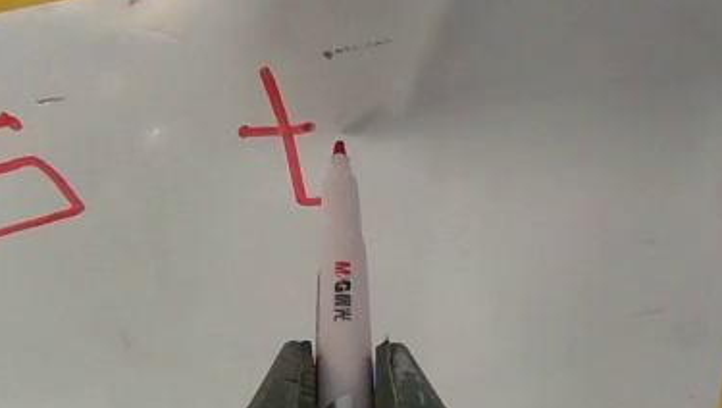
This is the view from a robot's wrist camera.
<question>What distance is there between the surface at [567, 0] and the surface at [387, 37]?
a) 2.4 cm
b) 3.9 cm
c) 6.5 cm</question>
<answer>b</answer>
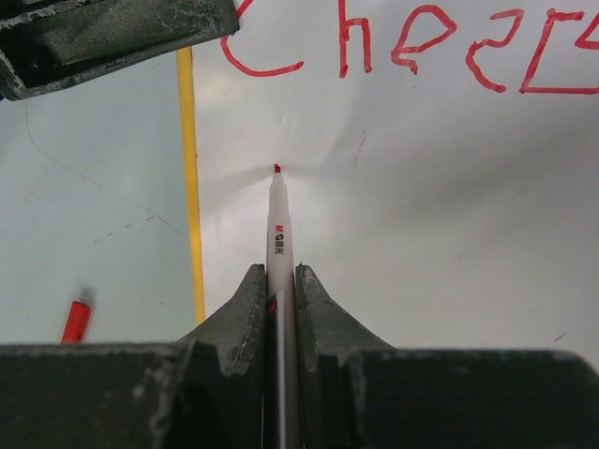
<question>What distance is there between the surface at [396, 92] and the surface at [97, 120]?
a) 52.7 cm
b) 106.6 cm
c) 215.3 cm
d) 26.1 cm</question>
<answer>d</answer>
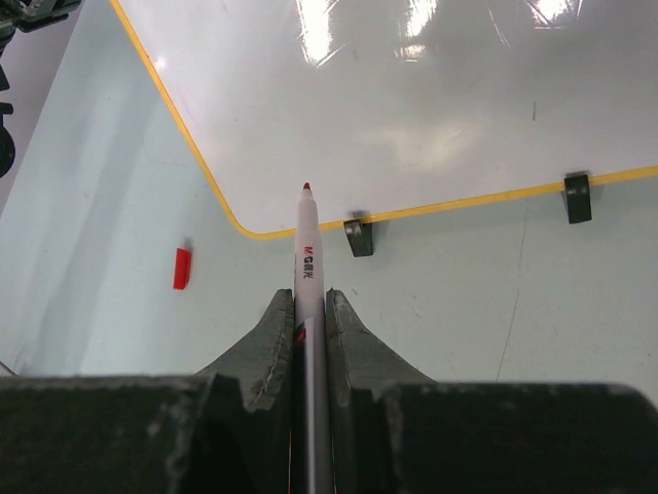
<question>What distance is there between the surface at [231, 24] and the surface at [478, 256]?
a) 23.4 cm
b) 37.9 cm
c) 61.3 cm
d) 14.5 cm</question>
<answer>a</answer>
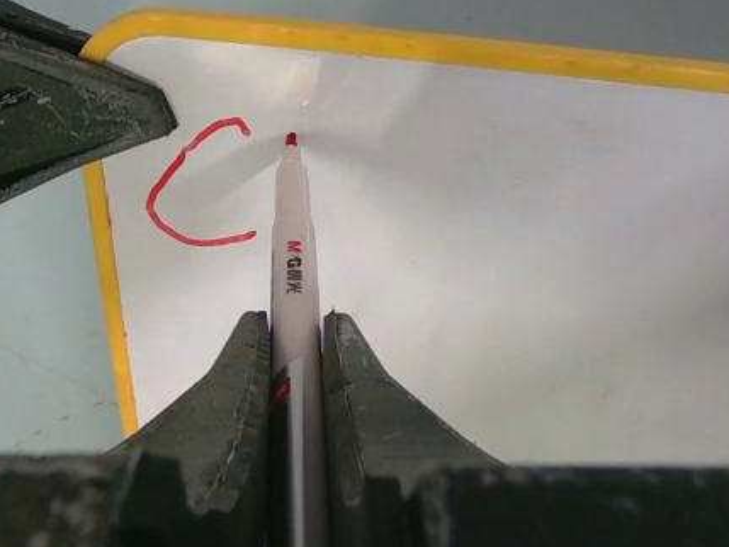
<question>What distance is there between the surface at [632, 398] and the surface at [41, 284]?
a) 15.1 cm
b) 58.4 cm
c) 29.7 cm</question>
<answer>c</answer>
